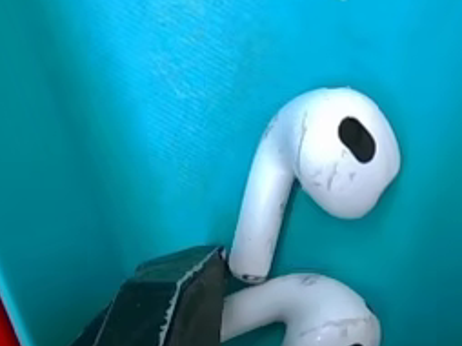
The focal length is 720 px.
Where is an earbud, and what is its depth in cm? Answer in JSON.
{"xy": [330, 141], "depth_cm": 9.0}
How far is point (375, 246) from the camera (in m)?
0.102
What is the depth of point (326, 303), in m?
0.098
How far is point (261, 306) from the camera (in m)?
0.100
